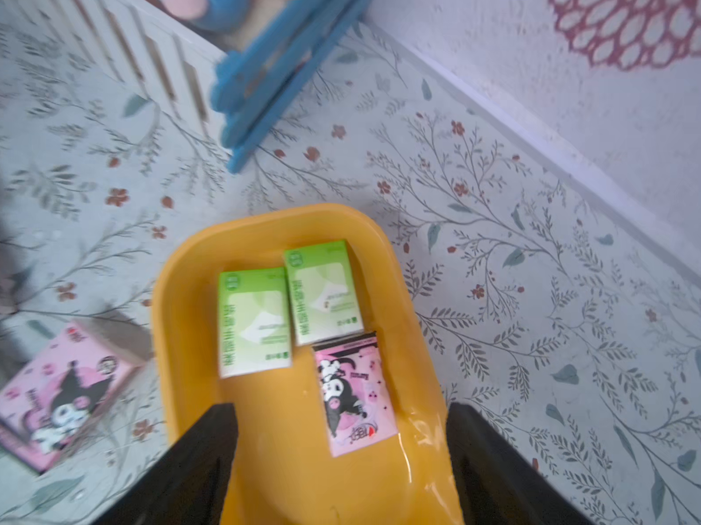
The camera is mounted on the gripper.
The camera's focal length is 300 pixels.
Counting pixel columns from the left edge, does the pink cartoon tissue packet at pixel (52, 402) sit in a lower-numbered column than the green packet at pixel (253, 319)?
Yes.

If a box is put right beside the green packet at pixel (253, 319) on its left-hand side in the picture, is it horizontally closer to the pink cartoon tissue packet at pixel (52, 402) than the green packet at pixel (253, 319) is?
Yes.

